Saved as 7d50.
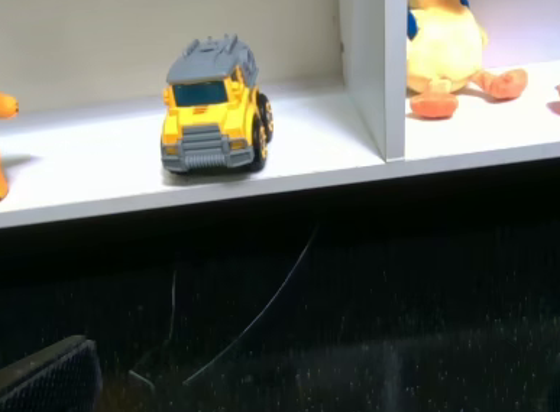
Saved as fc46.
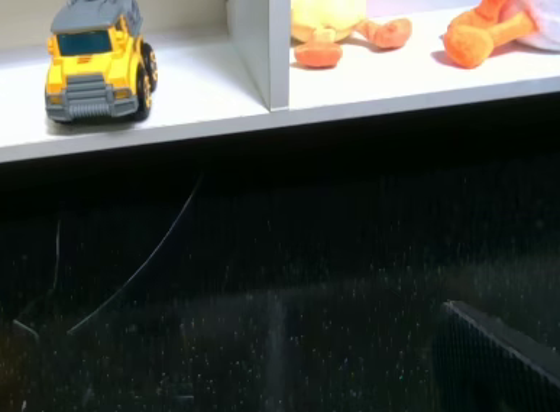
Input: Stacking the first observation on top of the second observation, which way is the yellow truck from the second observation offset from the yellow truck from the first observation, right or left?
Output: Left
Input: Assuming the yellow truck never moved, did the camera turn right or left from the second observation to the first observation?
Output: Left
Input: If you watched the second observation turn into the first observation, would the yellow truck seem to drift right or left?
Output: Right
